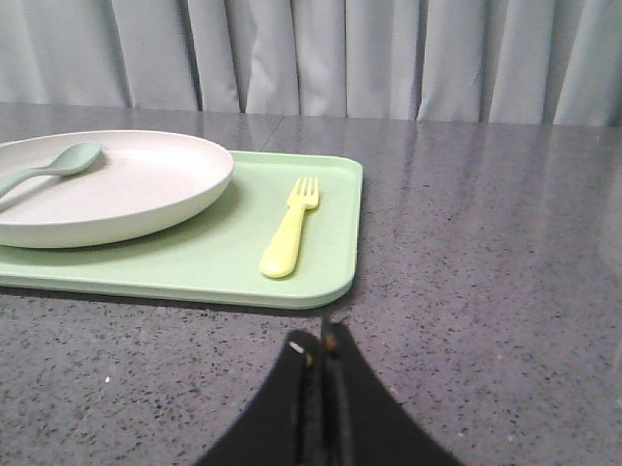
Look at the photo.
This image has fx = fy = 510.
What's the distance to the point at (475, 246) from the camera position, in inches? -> 14.5in
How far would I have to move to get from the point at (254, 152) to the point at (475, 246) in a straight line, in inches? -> 10.0in
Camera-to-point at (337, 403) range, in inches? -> 3.2in
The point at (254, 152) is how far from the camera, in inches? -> 20.7in
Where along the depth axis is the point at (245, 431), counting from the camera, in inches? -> 2.9in
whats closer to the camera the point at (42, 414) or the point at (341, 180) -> the point at (42, 414)
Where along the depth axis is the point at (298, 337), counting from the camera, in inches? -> 4.2in
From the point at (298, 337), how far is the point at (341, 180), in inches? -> 15.3in
